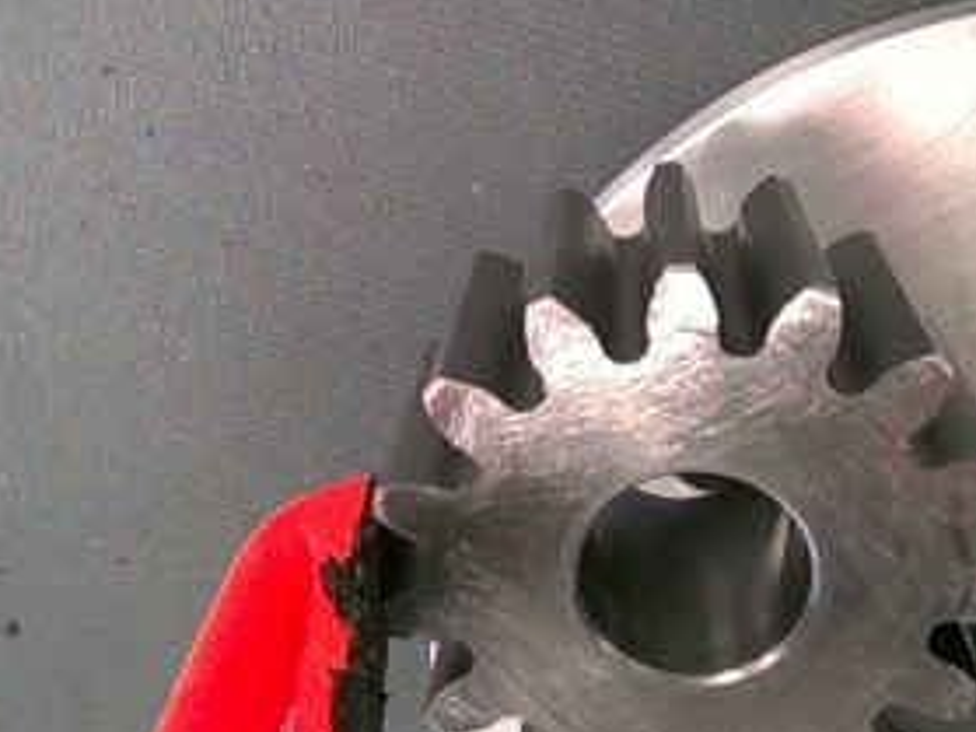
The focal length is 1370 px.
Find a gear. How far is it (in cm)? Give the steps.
Position in the image: (725, 541)
Edges: (425, 393), (959, 623)
Size in pixels = sqrt((959 - 425)**2 + (623 - 393)**2) = 581 px
Real size ~ 3.7 cm
Depth = focal length * real size / size in pixels = 1370 * 3.7 / 581 = 8.7 cm
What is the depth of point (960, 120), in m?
0.126
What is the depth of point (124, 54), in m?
0.135
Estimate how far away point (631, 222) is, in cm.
13.3
